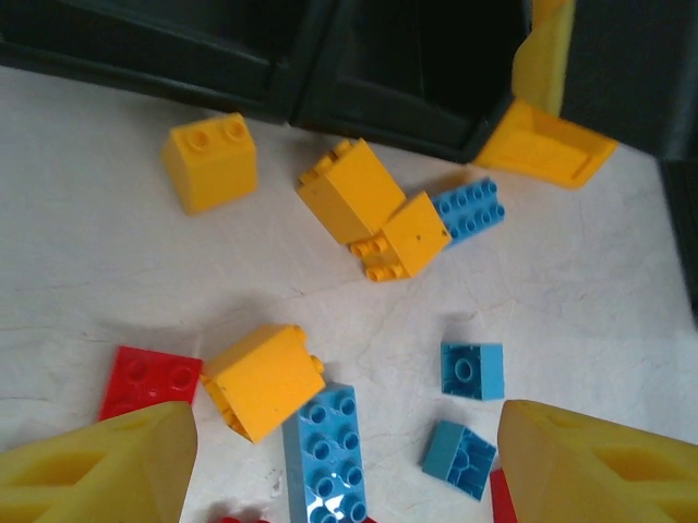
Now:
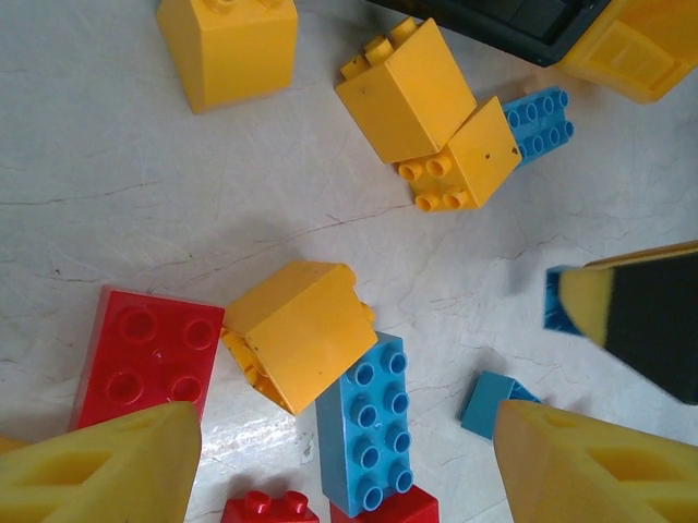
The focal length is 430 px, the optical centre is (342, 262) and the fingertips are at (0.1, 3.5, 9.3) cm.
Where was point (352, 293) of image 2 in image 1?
[303, 347]
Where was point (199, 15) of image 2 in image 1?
[185, 157]
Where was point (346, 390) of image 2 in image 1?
[303, 428]
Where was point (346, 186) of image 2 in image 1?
[307, 265]
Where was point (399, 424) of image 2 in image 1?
[352, 460]
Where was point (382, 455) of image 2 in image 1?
[336, 486]
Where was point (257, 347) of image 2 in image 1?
[225, 387]
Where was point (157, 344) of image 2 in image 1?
[152, 386]
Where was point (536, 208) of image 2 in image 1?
[485, 277]
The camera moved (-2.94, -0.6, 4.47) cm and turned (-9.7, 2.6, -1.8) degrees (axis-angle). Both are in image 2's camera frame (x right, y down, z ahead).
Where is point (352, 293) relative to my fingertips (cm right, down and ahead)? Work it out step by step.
In image 1: (303, 347)
Lens distortion: small
Without the rotation = (303, 347) rotated by (9.7, -2.6, 1.8) degrees = (283, 272)
Disparity in x = 283 - 352 = -69 px
Pixels from centre = 283 - 342 = -59 px
Depth = (focal length * move right - pixels from centre * move ahead) / disparity = (430 * (-2.94) - (-59) * 4.47) / (-69) = (-1264.2 - (-263.73)) / (-69) = -1000.47 / (-69) = 14.5 cm
Right of the camera = (x - centre x) * depth / focal length = (352 - 342) * 14.5 / 430 = 0.3 cm
Down from the camera = (y - centre y) * depth / focal length = (293 - 262) * 14.5 / 430 = 1.0 cm
Offset = (right, down, depth) - fingertips = (0.3, 1.0, 14.5) - (0.1, 3.5, 9.3) = (0.2, -2.5, 5.2) cm
Would closing now pinch that exact spot? no
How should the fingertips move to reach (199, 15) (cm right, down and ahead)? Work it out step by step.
In image 1: (185, 157)
Lens distortion: small
Without the rotation = (185, 157) rotated by (9.7, -2.6, 1.8) degrees = (157, 67)
Disparity in y = 67 - 15 = 52 px
Pixels from centre = 67 - 262 = -195 px
Depth = (focal length * move down - pixels from centre * move ahead) / disparity = (430 * (-0.6) - (-195) * 4.47) / 52 = (-258 - (-871.65)) / 52 = 613.65 / 52 = 11.8 cm
Right of the camera = (x - centre x) * depth / focal length = (199 - 342) * 11.8 / 430 = -3.9 cm
Down from the camera = (y - centre y) * depth / focal length = (15 - 262) * 11.8 / 430 = -6.8 cm
Offset = (right, down, depth) - fingertips = (-3.9, -6.8, 11.8) - (0.1, 3.5, 9.3) = (-4.0, -10.3, 2.5) cm
Would closing now pinch that exact spot? no
